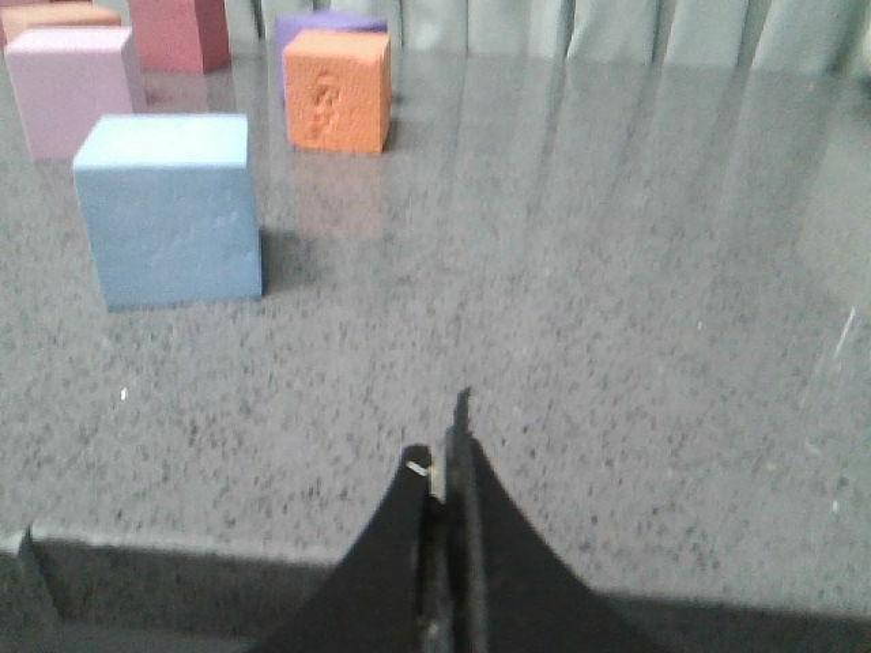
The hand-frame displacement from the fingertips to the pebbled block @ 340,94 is 2.4 inches left, 2.0 inches up and 13.2 inches forward.
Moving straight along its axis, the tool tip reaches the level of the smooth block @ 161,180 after 6.0 inches.
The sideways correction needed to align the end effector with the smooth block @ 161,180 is 4.1 inches left.
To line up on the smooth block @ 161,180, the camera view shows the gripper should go up.
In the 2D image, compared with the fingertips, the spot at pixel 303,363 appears higher.
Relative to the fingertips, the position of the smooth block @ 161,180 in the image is higher.
